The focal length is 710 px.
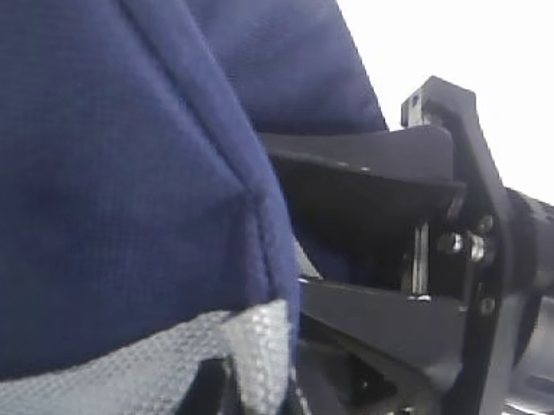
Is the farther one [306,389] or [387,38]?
[387,38]

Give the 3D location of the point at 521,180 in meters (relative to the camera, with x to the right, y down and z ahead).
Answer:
(0.265, -0.029, 0.789)

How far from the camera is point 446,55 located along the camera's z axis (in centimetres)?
74.1

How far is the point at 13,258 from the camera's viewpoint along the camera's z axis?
0.12 m

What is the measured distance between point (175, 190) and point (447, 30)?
69.8cm

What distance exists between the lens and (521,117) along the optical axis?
2.787ft

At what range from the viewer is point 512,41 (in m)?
0.84

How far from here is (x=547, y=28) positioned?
82.1 cm

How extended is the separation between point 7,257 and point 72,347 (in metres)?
0.02

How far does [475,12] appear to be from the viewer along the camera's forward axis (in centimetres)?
80.2

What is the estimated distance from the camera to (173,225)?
0.12m

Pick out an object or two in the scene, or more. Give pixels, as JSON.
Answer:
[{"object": "grey woven strap handle", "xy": [29, 399]}]

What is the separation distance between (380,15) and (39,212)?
1.907 feet

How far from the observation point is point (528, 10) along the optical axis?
0.80 m

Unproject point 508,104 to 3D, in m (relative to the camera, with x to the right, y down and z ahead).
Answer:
(0.263, -0.117, 0.829)
